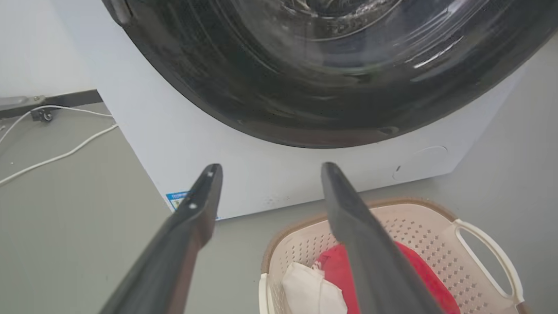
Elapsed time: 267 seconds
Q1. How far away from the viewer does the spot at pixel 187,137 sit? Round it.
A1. 36 centimeters

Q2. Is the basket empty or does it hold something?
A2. It holds some red and white cloth items.

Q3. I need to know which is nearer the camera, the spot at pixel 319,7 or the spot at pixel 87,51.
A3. the spot at pixel 87,51

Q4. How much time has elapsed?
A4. The elapsed time is 267 seconds.

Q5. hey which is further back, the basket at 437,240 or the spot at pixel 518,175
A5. the spot at pixel 518,175

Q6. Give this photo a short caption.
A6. Gripper above a laundry basket by a washer

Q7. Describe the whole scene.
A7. Two dark gripper fingers reach down in front of a white front-loading machine with a large round dark-rimmed door. Below it, a pale perforated basket with red and white fabric sits on a grey floor. White cable runs along the floor at the left.

